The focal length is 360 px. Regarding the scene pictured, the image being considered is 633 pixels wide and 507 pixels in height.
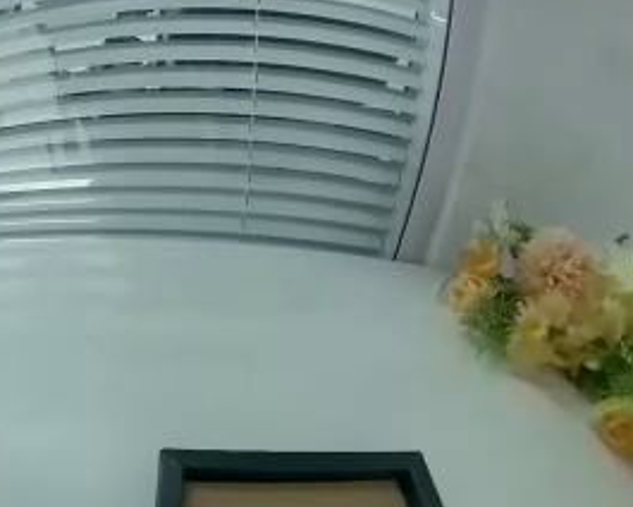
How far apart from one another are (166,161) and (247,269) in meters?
0.14

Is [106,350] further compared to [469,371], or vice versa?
[469,371]

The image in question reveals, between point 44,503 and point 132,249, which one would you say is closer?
point 44,503

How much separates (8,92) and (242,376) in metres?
0.37

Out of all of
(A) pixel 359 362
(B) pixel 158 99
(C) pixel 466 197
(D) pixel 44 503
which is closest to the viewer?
(D) pixel 44 503

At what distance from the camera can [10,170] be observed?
0.31m

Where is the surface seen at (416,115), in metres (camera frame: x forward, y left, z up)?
(0.383, -0.099, 0.132)

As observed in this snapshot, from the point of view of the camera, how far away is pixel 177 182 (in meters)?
0.36

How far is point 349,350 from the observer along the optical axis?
23.6 cm

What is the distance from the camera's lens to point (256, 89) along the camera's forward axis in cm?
35.2

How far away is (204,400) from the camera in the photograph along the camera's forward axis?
0.544ft

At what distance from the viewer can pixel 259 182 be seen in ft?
1.26

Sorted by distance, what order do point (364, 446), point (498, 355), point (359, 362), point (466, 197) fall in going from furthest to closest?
point (466, 197) → point (498, 355) → point (359, 362) → point (364, 446)

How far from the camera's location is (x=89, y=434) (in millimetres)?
127

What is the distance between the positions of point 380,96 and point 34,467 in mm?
404

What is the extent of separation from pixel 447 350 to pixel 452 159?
0.20 m

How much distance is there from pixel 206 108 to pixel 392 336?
0.848 ft

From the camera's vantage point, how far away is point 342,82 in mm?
366

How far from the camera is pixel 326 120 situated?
0.38 m

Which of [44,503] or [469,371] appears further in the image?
[469,371]

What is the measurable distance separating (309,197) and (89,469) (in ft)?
1.09

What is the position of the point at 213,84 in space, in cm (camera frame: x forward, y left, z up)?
(34.1, 8.3, 16.1)

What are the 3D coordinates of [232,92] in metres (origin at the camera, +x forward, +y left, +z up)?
(0.349, 0.068, 0.154)
